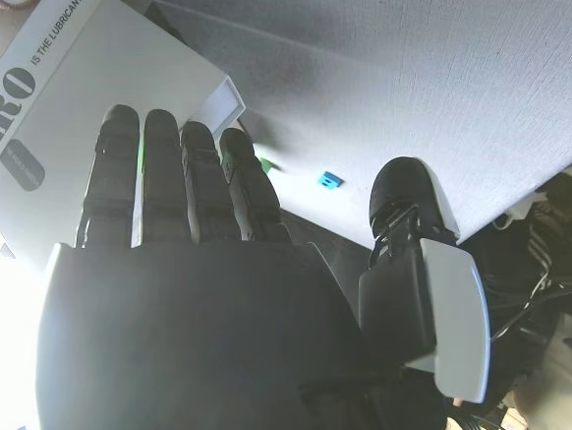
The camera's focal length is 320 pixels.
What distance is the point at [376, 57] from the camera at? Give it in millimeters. 204 mm
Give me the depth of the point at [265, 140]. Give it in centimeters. 42.3 cm
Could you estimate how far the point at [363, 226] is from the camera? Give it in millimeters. 600 mm
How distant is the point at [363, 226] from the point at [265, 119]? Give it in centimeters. 31.8 cm
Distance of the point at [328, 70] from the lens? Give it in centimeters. 23.8 cm
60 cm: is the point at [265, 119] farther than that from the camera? No
